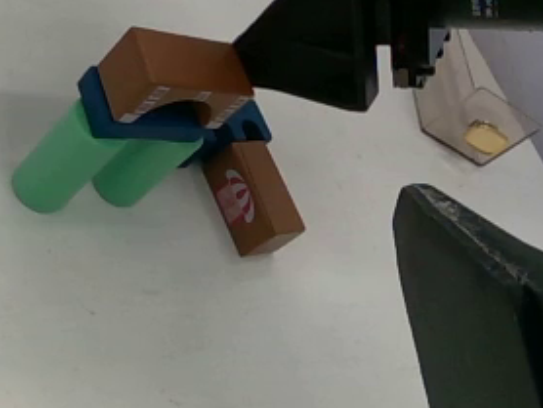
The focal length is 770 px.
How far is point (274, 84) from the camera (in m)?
0.355
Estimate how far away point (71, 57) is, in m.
0.442
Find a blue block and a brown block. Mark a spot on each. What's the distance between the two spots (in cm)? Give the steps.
Blue block: pixel (174, 123), depth ≈ 34.4 cm
Brown block: pixel (245, 178), depth ≈ 43.3 cm
Offset across the image ≈ 4.8 cm
Depth offset = 43.3 − 34.4 = 8.9 cm
Distance = √(offset across the image² + depth offset²) = √(4.8² + 8.9²) = 10.1 cm
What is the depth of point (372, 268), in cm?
50.6
